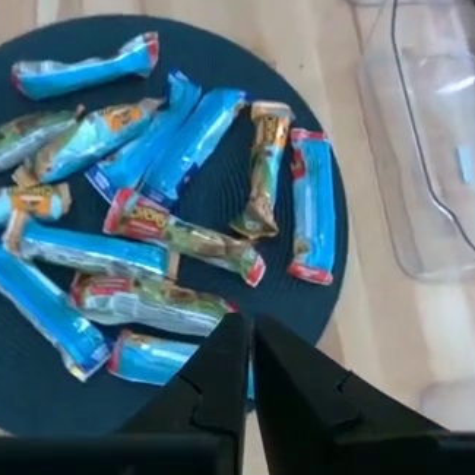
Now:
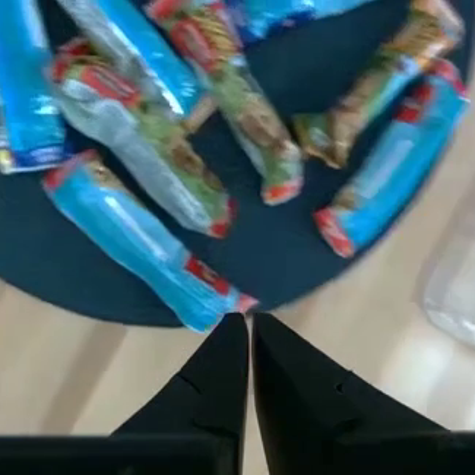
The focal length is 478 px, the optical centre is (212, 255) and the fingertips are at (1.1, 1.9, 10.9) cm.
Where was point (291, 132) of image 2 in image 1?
[232, 234]
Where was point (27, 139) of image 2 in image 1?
[82, 351]
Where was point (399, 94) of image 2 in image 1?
[280, 166]
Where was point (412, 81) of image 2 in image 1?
[283, 154]
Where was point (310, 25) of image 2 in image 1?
[200, 171]
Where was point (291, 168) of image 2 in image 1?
[249, 254]
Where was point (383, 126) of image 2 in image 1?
[290, 189]
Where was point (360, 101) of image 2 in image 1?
[259, 188]
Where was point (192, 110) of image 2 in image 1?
[166, 265]
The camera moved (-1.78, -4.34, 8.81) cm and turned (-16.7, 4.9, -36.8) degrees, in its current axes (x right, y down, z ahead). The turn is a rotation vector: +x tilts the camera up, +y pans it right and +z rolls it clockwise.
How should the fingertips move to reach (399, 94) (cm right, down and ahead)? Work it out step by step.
In image 1: (280, 166)
Lens distortion: small
Corrected for the turn = (280, 166) rotated by (16.7, -4.9, 36.8) degrees = (333, 74)
Shift in x = 333 - 399 = -66 px
Pixels from centre = 333 - 212 = 121 px
Depth = (focal length × move right - pixels from centre × move ahead) / shift = (478 × (-1.78) - 121 × 8.81) / (-66) = (-850.84 - 1066.01) / (-66) = -1916.85 / (-66) = 29.0 cm
Right of the camera ≈ 11.5 cm
Down from the camera ≈ -9.9 cm
From the fingertips = (right, down, depth) - fingertips = (11.5, -9.9, 29.0) - (1.1, 1.9, 10.9) = (10.4, -11.8, 18.1) cm
Between the fingers? no
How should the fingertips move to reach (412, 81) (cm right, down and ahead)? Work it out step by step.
In image 1: (283, 154)
Lens distortion: small
Corrected for the turn = (283, 154) rotated by (16.7, -4.9, 36.8) degrees = (344, 65)
Shift in x = 344 - 412 = -68 px
Pixels from centre = 344 - 212 = 132 px
Depth = (focal length × move right - pixels from centre × move ahead) / shift = (478 × (-1.78) - 132 × 8.81) / (-68) = (-850.84 - 1162.92) / (-68) = -2013.76 / (-68) = 29.6 cm
Right of the camera ≈ 12.5 cm
Down from the camera ≈ -10.9 cm
From the fingertips = (right, down, depth) - fingertips = (12.5, -10.9, 29.6) - (1.1, 1.9, 10.9) = (11.4, -12.8, 18.7) cm
Between the fingers? no
